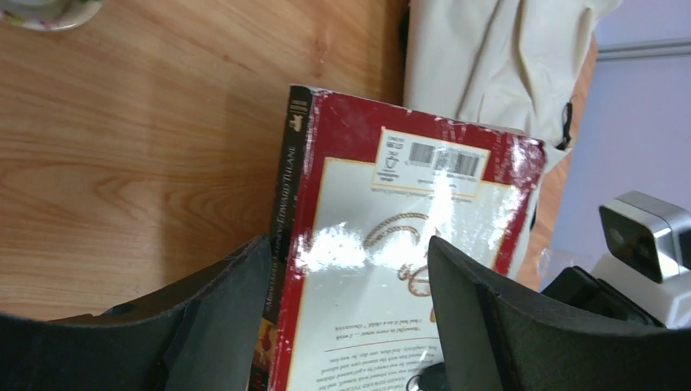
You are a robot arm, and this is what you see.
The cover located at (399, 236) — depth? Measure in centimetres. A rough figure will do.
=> Approx. 17 centimetres.
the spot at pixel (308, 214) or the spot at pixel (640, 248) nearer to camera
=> The spot at pixel (308, 214).
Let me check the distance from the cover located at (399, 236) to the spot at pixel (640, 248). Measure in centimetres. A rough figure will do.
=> Approx. 14 centimetres.
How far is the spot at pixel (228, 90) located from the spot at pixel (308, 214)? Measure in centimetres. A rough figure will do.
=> Approx. 10 centimetres.
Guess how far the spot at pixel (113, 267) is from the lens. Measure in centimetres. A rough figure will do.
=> Approx. 17 centimetres.
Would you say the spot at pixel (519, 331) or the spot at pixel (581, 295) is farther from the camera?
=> The spot at pixel (581, 295).
